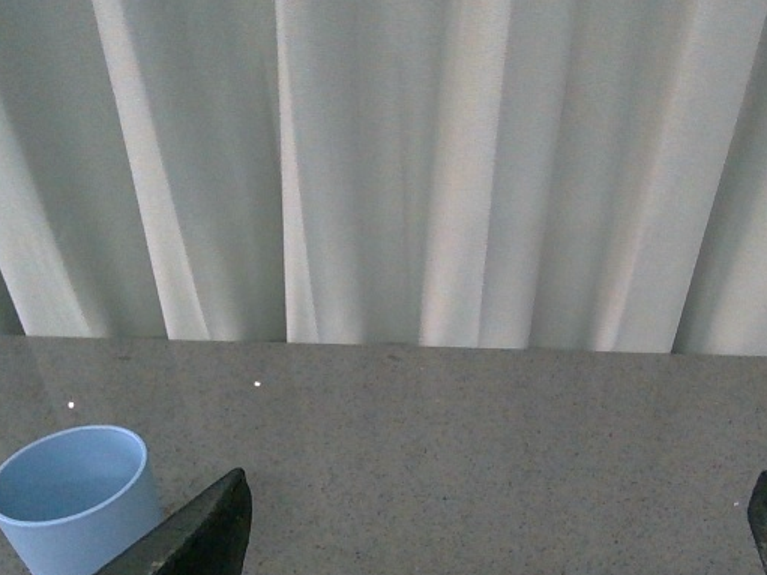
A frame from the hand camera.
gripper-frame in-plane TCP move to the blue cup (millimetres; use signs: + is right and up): (-240, -191)
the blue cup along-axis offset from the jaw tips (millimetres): 205
